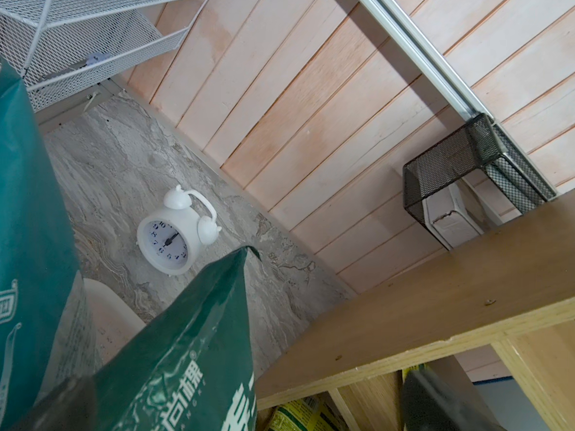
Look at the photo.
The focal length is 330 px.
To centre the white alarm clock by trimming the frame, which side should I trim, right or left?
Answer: right
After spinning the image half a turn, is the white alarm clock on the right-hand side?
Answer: yes
